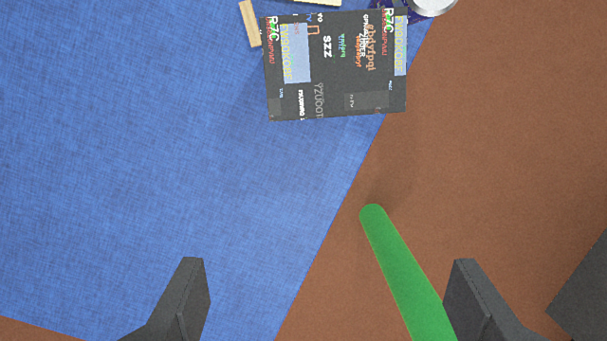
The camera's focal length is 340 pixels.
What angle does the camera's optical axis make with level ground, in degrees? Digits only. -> 73
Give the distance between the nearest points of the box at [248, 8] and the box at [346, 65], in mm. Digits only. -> 13
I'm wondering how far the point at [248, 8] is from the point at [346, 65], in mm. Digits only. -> 209
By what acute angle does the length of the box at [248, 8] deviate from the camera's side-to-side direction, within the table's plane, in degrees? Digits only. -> 75
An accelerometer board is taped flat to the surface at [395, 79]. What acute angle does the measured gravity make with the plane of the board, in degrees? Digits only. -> 90
